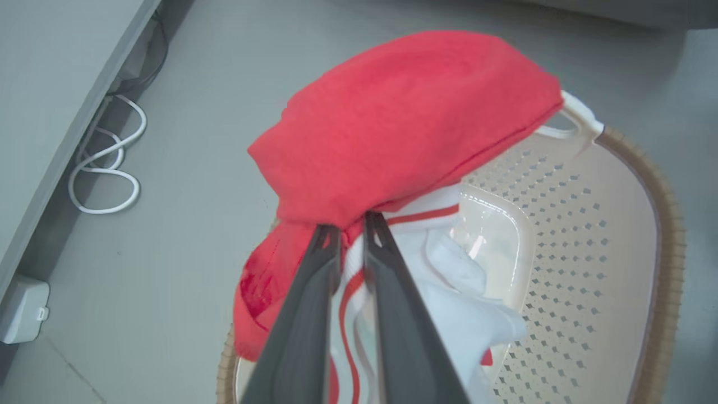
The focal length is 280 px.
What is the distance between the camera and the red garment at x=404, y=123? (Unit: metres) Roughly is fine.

0.08 metres

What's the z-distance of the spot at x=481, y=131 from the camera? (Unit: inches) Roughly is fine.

3 inches

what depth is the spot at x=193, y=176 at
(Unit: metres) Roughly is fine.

0.40 metres

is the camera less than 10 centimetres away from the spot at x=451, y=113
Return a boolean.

true

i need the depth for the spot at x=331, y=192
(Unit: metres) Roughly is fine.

0.09 metres

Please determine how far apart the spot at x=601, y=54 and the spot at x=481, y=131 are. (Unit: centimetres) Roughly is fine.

39 centimetres

